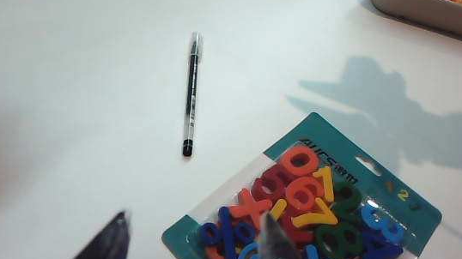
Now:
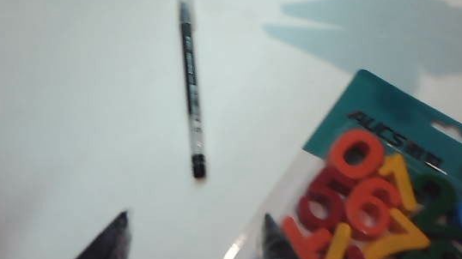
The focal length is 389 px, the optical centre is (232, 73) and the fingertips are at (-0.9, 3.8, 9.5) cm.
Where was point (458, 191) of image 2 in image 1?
[363, 197]
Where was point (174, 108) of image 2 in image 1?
[176, 108]
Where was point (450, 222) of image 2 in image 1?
[354, 214]
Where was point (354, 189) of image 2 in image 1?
[293, 180]
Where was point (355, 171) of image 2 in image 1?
[296, 171]
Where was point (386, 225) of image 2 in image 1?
[311, 206]
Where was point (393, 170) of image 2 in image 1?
[322, 175]
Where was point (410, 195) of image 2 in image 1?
[331, 192]
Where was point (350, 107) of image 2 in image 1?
[301, 135]
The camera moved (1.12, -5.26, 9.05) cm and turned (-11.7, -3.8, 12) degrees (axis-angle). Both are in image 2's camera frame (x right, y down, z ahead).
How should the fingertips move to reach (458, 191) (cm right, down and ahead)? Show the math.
Same point in image 1: (363, 197)
Lens distortion: small
Corrected for the turn = (363, 197) rotated by (11.7, 3.8, -12) degrees = (402, 85)
Parallax in y = 85 - 191 = -106 px
Pixels from centre = 85 - 73 = 12 px
Depth = (focal length * move down - pixels from centre * move ahead) / parallax = (389 * (-5.26) - 12 * 9.05) / (-106) = (-2046.14 - 108.6) / (-106) = -2154.74 / (-106) = 20.3 cm
Right of the camera = (x - centre x) * depth / focal length = (458 - 232) * 20.3 / 389 = 11.8 cm
Down from the camera = (y - centre y) * depth / focal length = (191 - 73) * 20.3 / 389 = 6.2 cm
Offset = (right, down, depth) - fingertips = (11.8, 6.2, 20.3) - (-0.9, 3.8, 9.5) = (12.7, 2.4, 10.8) cm
Between the fingers? no
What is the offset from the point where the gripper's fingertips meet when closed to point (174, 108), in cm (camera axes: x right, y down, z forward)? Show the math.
Same point in image 1: (176, 108)
Lens distortion: small
Corrected for the turn = (176, 108) rotated by (11.7, 3.8, -12) degrees = (202, 37)
Parallax in y = 37 - 108 = -71 px
Pixels from centre = 37 - 73 = -36 px
Depth = (focal length * move down - pixels from centre * move ahead) / parallax = (389 * (-5.26) - (-36) * 9.05) / (-71) = (-2046.14 - (-325.8)) / (-71) = -1720.34 / (-71) = 24.2 cm
Right of the camera = (x - centre x) * depth / focal length = (174 - 232) * 24.2 / 389 = -3.6 cm
Down from the camera = (y - centre y) * depth / focal length = (108 - 73) * 24.2 / 389 = 2.2 cm
Offset = (right, down, depth) - fingertips = (-3.6, 2.2, 24.2) - (-0.9, 3.8, 9.5) = (-2.7, -1.6, 14.7) cm
Between the fingers? no
